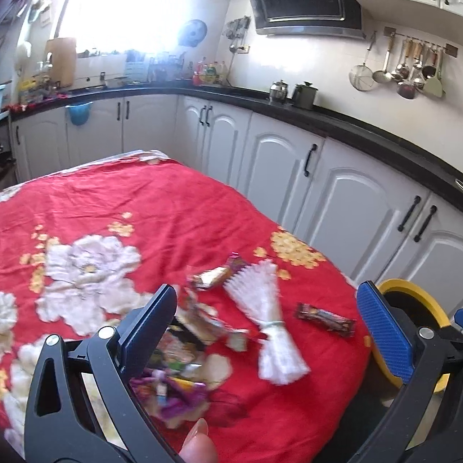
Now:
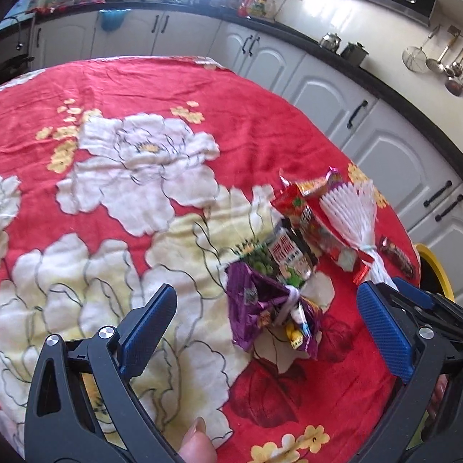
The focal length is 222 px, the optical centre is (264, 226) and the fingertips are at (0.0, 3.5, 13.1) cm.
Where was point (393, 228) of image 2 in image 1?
[325, 286]
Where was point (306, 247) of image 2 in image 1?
[193, 336]
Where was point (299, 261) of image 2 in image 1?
[181, 350]
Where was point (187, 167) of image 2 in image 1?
[113, 282]
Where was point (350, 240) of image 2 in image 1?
[253, 318]
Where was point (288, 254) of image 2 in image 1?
[170, 345]
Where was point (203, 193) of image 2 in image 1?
[121, 302]
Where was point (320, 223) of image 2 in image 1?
[208, 313]
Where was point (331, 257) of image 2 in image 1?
[222, 341]
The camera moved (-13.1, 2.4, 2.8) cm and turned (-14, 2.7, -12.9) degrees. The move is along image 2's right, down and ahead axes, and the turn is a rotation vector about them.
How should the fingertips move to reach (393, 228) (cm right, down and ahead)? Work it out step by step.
In image 1: (325, 286)
Lens distortion: too large to triangulate
Depth by eye ≈ 29.4 cm
Right of the camera ≈ 19.5 cm
Down from the camera ≈ 0.3 cm
Offset = (right, down, depth) - fingertips = (19.5, 0.3, 29.4) - (0.0, 3.5, 13.1) = (19.5, -3.2, 16.3) cm
Is that point where the fingertips would close? no
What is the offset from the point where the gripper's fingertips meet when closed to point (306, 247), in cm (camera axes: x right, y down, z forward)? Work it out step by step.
In image 1: (193, 336)
Lens distortion: too large to triangulate
Depth by eye ≈ 17.3 cm
Right of the camera = (x - centre x) × depth / focal length = (306 - 264) × 17.3 / 222 = 3.3 cm
Down from the camera = (y - centre y) × depth / focal length = (247 - 226) × 17.3 / 222 = 1.6 cm
Offset = (right, down, depth) - fingertips = (3.3, 1.6, 17.3) - (0.0, 3.5, 13.1) = (3.3, -1.9, 4.2) cm
Is that point where the fingertips would close? no
